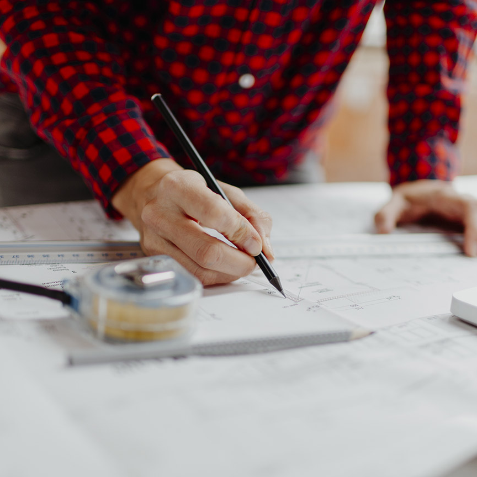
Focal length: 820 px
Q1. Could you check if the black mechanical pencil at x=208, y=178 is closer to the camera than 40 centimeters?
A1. no

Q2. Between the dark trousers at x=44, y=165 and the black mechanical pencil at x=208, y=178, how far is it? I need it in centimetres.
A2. 28.6

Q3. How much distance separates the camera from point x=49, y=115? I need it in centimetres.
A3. 62.6

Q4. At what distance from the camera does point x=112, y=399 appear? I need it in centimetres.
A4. 38.8

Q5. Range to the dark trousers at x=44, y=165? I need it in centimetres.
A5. 78.1

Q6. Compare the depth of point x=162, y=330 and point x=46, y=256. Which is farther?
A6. point x=46, y=256

